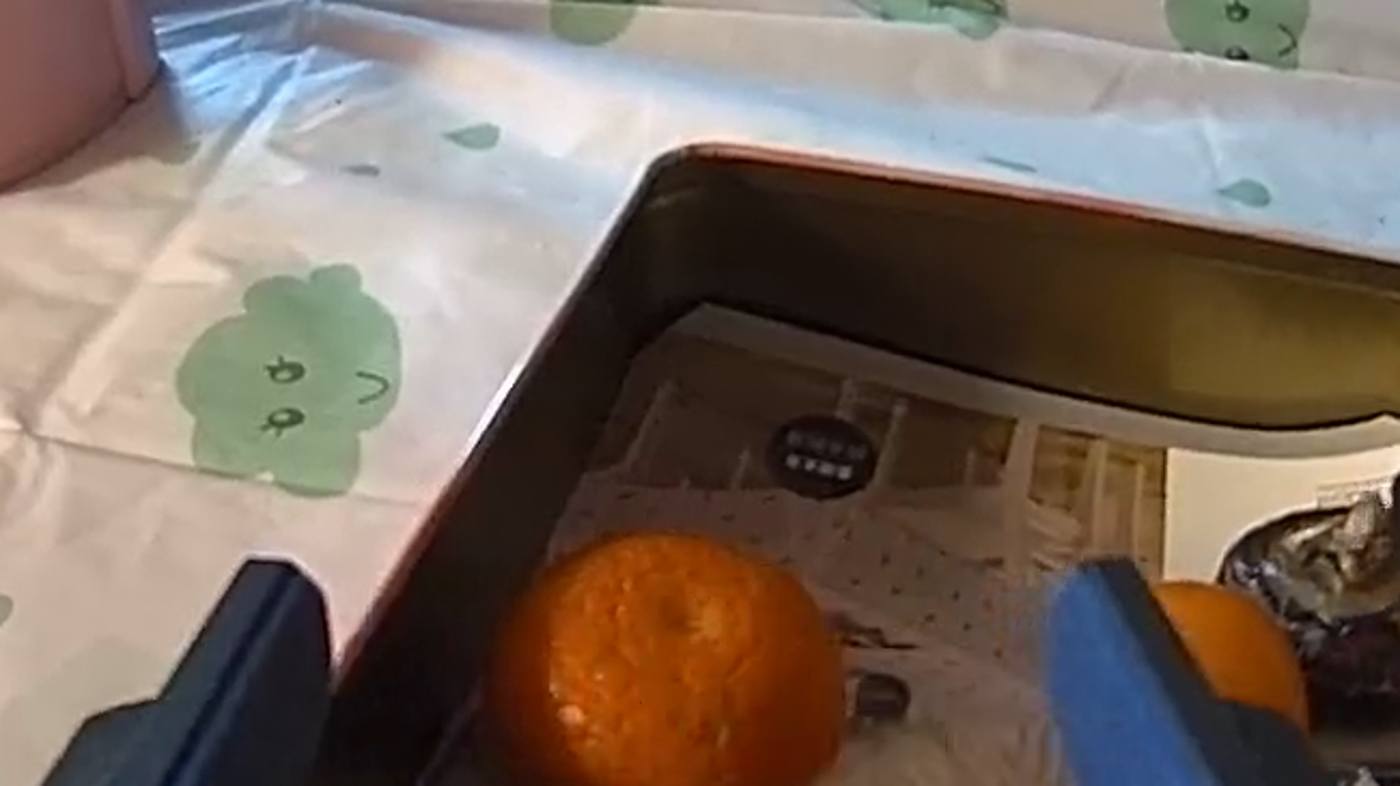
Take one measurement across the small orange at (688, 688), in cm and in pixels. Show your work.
Physical size ≈ 4.3 cm
Edge pixels: (494, 648), (840, 721)
Size in pixels = √((840 − 494)² + (721 − 648)²) = 354 px
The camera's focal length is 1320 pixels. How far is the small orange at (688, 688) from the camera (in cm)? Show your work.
Distance = focal length × physical size ÷ size in pixels = 1320 × 4.3 ÷ 354 = 16.0 cm
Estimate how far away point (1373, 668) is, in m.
0.161
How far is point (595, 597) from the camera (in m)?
0.156
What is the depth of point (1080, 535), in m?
0.211
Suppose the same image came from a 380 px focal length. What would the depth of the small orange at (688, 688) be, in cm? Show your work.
Distance = focal length × physical size ÷ size in pixels = 380 × 4.3 ÷ 354 = 4.6 cm
